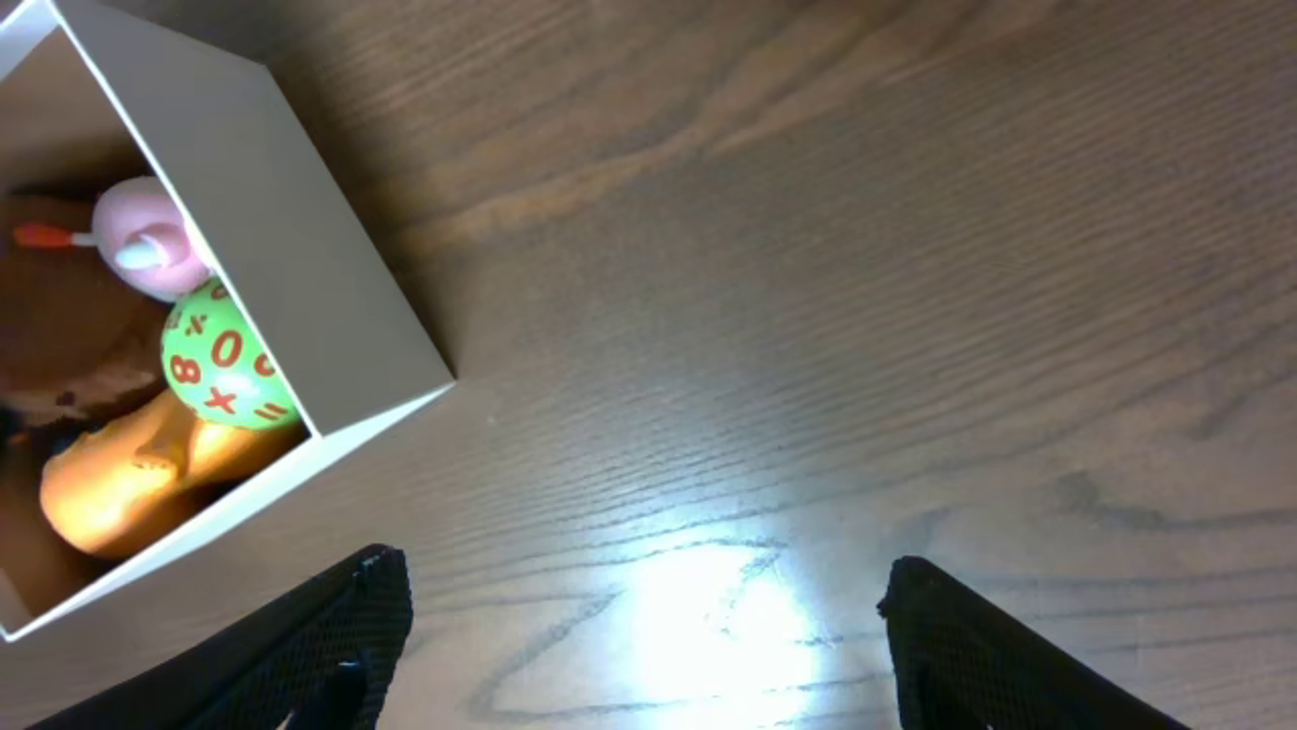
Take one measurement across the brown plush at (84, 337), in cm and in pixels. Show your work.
Actual size ≈ 10.2 cm
Opposite edges: (84, 203), (84, 420)
Size in the image = 420 - 203 = 217 px
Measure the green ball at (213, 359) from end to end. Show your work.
Actual size ≈ 5.5 cm
Opposite edges: (177, 304), (257, 428)
Size in the image = sqrt((257 - 177)^2 + (428 - 304)^2) = 148 px
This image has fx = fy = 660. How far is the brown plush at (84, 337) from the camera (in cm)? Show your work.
Depth = focal length * actual size / size in the image = 660 * 10.2 / 217 = 31.0 cm
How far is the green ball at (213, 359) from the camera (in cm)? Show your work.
Depth = focal length * actual size / size in the image = 660 * 5.5 / 148 = 24.5 cm
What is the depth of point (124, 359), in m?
0.31
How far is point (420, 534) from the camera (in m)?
0.34
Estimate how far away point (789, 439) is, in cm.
29.8
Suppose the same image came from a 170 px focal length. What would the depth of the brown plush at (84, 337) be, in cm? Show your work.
Depth = focal length * actual size / size in the image = 170 * 10.2 / 217 = 8.0 cm
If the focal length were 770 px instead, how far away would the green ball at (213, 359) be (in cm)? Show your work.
Depth = focal length * actual size / size in the image = 770 * 5.5 / 148 = 28.6 cm
